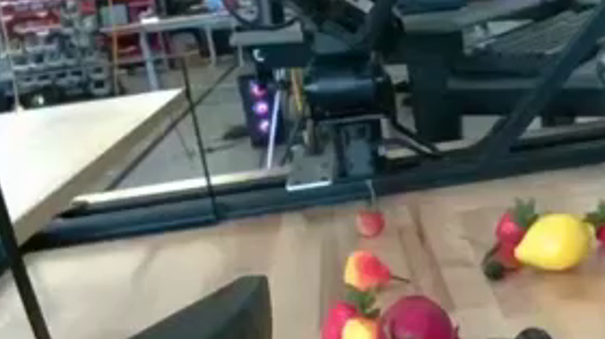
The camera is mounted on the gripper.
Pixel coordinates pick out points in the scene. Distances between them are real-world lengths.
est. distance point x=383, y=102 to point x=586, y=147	9.2 inches
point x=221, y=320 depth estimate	3.6 inches
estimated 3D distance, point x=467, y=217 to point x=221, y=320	23.1 inches
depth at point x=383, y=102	29.6 inches
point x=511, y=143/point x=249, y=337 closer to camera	point x=249, y=337
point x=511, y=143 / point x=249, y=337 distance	28.0 inches
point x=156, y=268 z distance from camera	25.9 inches
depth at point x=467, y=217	25.7 inches
